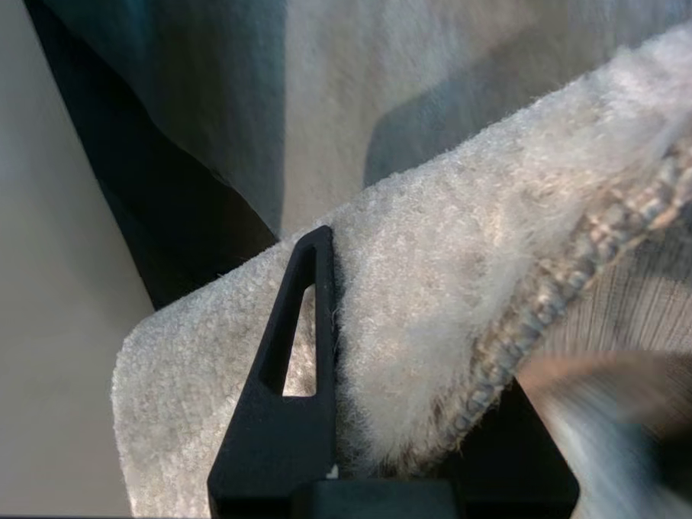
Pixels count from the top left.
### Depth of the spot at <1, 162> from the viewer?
around 24.0 centimeters

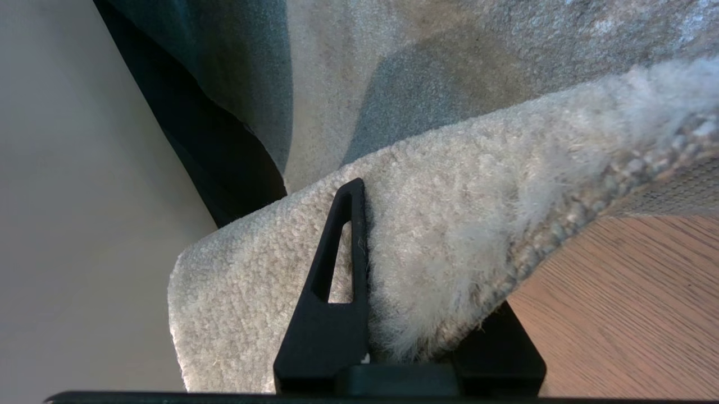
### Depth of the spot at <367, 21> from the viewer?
around 26.7 centimeters

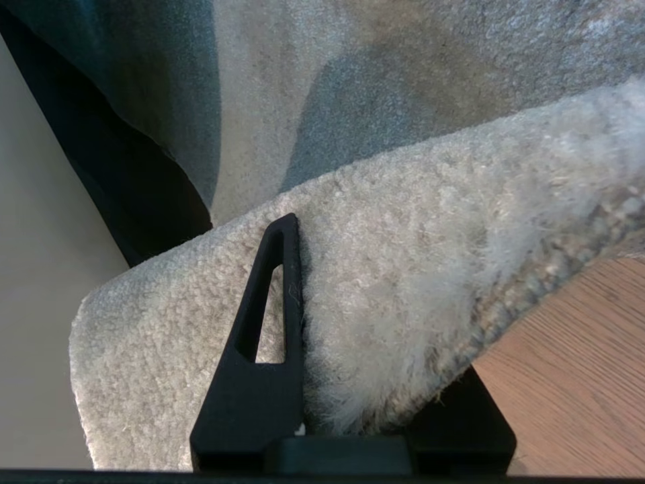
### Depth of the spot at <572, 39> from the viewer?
around 18.5 centimeters

